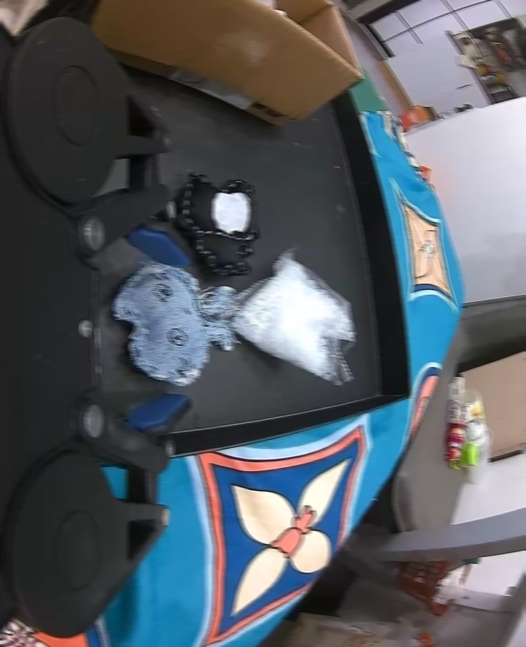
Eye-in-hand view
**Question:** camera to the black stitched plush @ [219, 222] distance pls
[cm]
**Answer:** 17.7 cm

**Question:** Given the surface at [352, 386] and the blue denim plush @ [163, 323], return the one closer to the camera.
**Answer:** the blue denim plush @ [163, 323]

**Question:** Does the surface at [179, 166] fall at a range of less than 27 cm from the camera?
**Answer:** yes

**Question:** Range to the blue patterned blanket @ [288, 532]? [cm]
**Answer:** 19.7 cm

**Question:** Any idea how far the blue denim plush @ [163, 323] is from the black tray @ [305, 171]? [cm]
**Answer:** 21.6 cm

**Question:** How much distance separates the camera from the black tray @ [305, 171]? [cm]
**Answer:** 26.9 cm

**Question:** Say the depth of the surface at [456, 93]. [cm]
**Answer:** 159.0 cm

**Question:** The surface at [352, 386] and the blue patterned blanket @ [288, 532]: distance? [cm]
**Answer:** 13.3 cm

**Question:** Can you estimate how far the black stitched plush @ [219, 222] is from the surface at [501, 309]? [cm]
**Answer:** 65.3 cm

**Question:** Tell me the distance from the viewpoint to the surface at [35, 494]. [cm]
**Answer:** 3.6 cm

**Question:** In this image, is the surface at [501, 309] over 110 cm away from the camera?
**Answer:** no

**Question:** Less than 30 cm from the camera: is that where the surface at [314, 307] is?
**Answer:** yes

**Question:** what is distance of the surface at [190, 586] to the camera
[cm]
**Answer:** 14.5 cm

